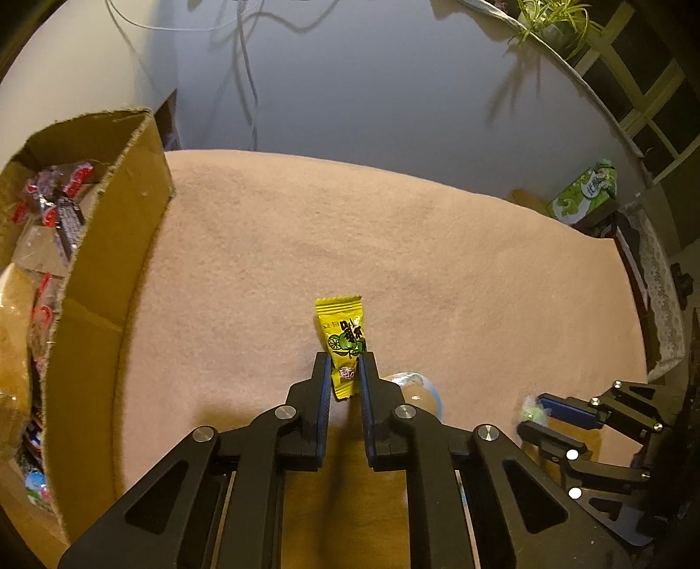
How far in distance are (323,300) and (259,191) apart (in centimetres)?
7.9

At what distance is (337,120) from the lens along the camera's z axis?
497mm

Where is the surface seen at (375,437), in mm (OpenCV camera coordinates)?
(9, 43, 67)

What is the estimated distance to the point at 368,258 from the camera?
0.147 metres

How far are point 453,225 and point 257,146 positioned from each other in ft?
1.830

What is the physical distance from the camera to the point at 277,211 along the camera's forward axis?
0.475ft

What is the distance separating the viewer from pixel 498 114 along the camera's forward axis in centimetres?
43.5

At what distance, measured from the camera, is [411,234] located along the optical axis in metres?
0.162

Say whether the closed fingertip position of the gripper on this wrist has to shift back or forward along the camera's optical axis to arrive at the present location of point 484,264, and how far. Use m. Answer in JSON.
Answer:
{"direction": "forward", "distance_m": 0.040}

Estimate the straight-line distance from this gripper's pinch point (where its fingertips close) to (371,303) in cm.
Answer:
3.1

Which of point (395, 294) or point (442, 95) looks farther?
point (442, 95)

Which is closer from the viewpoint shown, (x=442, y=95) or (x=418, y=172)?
(x=442, y=95)

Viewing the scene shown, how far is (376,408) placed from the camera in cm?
7.9

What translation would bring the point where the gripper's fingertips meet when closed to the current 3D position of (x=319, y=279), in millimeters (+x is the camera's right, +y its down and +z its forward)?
(-12, -39, 5)

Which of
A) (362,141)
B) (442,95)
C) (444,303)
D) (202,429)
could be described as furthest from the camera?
(362,141)

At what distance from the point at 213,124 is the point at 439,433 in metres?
0.672

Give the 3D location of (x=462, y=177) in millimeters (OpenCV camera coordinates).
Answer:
(329, -302, 638)

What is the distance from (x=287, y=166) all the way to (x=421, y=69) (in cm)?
44.4

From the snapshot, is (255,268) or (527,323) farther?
(527,323)

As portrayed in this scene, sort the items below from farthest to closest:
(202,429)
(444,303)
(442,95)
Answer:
(442,95), (444,303), (202,429)

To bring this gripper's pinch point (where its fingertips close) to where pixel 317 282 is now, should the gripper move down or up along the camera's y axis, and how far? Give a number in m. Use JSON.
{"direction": "up", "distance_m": 0.037}

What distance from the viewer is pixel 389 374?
4.95 inches

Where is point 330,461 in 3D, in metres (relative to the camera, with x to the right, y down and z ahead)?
(-0.006, 0.080, 0.103)

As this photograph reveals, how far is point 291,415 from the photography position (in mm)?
73

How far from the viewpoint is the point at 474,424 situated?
12.4cm

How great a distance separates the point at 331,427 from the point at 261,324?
0.058 m

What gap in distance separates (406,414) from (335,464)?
2.27 inches
